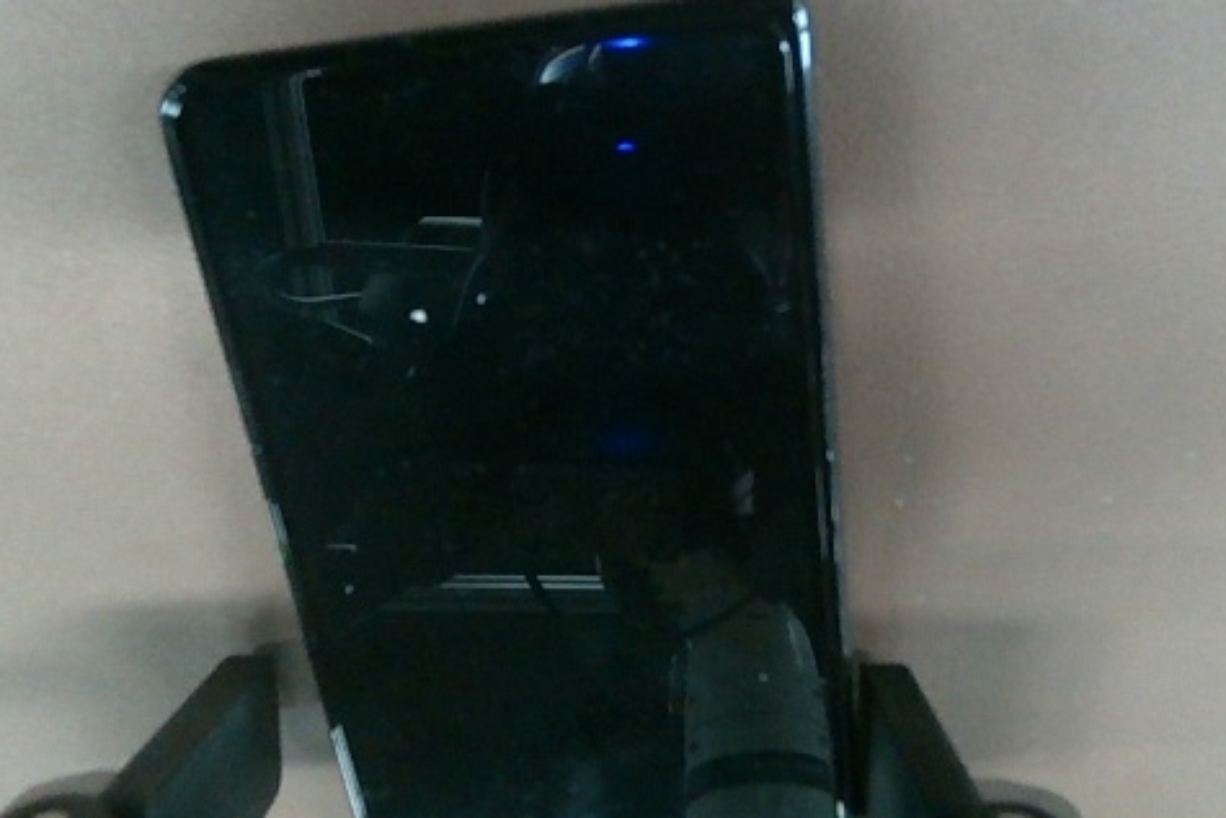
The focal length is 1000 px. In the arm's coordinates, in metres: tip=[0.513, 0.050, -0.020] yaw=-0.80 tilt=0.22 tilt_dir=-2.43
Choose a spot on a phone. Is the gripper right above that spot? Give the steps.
Phone: at (509, 254)
Spot straight below the gripper: (578, 687)
Gap right in the image ≈ -0.003 m
Gap up in the image ≈ 0.081 m
Image right, in the arm's axes = (cos(yaw), sin(yaw)) = (cos(-0.80), sin(-0.80)) = (0.697, -0.717)
Image up, in the arm's axes = (-sin(yaw), cos(yaw)) = (0.717, 0.697)
Move = gap right × image right + gap up × image up = -0.003 × (0.697, -0.717) + 0.081 × (0.717, 0.697) = (0.056, 0.059) m
Goal = tip + move = (0.513, 0.050) + (0.056, 0.059) = (0.569, 0.109) m
Length of the move = √(0.056² + 0.059²) = 0.081 m
Lined up (within 0.02 m)? 0.081 ≥ 0.02, so no
